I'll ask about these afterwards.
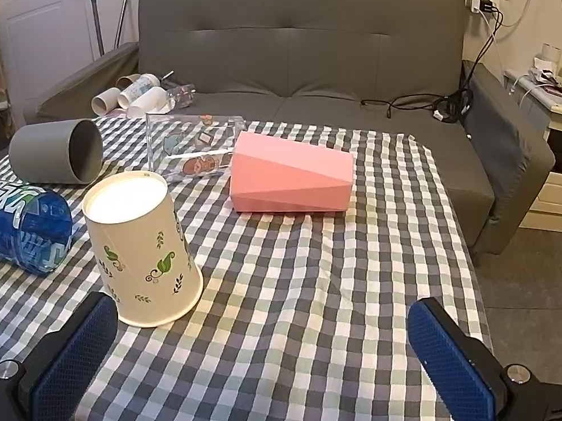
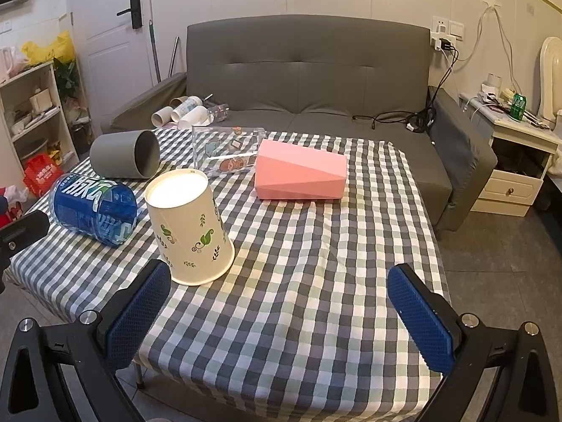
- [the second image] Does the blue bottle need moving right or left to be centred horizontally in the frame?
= right
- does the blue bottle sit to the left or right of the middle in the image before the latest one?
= left
